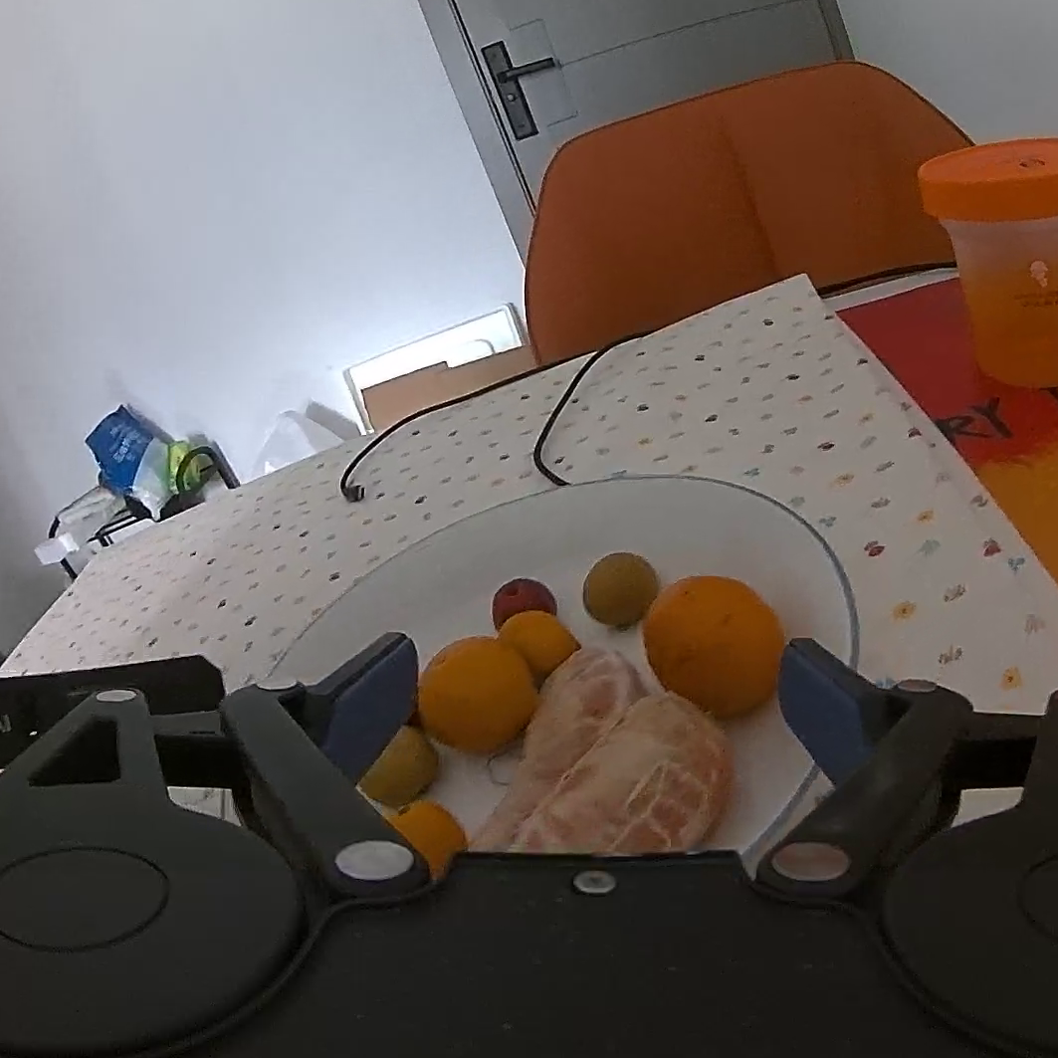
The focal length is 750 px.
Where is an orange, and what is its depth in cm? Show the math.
Position in the image: (714, 645)
Edges: (685, 697), (747, 586)
Apparent span = sqrt((747 - 685)**2 + (697 - 586)**2) = 127 px
Actual span ~ 3.5 cm
Distance from the camera = focal length * actual span / apparent span = 750 * 3.5 / 127 = 20.7 cm
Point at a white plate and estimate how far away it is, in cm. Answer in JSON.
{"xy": [437, 586], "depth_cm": 29.0}
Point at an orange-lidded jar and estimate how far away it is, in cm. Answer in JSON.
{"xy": [1023, 209], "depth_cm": 26.5}
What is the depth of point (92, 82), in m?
1.39
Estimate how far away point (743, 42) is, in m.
1.42
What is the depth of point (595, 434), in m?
0.42
